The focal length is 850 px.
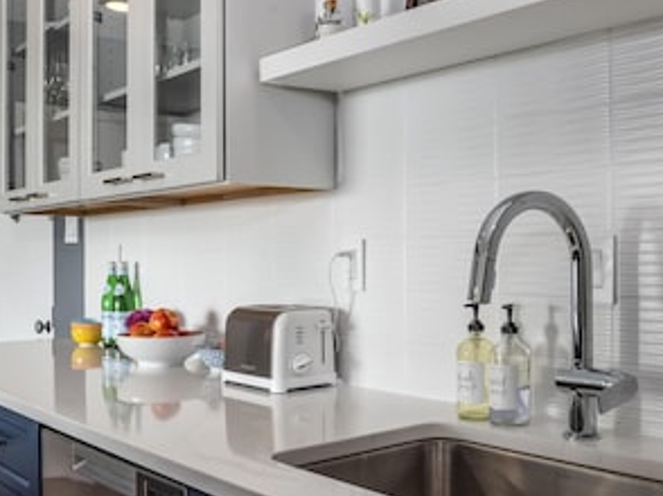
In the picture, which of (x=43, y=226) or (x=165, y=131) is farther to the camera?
(x=43, y=226)

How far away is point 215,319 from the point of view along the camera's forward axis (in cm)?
239

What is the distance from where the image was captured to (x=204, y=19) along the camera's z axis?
1896 mm

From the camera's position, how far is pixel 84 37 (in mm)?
2413

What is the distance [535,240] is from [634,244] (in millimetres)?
198

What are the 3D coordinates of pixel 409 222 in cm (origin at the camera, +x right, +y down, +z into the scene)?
(17, -5, 179)

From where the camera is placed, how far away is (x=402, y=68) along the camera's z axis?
1729mm

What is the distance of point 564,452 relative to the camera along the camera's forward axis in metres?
1.31

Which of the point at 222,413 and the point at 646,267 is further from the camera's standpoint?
the point at 222,413

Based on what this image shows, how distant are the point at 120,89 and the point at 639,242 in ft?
4.70

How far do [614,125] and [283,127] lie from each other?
76 cm

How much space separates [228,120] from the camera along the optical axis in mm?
1840

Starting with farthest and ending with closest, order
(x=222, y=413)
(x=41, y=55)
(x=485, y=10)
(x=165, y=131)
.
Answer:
(x=41, y=55), (x=165, y=131), (x=222, y=413), (x=485, y=10)

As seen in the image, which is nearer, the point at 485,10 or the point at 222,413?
the point at 485,10

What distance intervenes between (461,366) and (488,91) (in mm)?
533

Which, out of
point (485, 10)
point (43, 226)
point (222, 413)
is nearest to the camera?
point (485, 10)

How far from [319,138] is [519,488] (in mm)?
943

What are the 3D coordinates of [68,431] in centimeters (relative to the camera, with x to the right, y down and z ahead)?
(-49, 34, 159)

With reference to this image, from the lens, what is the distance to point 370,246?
1891 mm

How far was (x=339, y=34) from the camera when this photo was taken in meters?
1.64

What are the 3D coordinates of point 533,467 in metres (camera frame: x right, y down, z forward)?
(0.32, 0.35, 1.34)

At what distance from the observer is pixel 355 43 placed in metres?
1.59

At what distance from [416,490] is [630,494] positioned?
1.27ft
